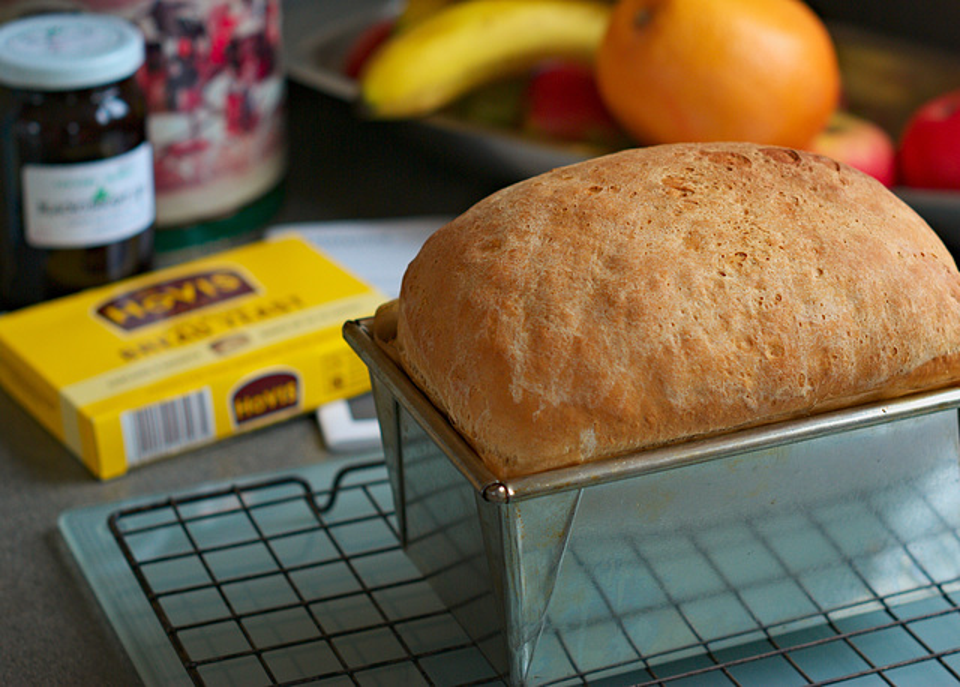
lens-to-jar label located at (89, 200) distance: 57.0 cm
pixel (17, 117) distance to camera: 55.7 cm
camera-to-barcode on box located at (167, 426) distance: 52.8 cm
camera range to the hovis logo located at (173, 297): 57.4 cm
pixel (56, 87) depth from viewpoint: 55.1 cm
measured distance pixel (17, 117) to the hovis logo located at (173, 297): 7.8 cm
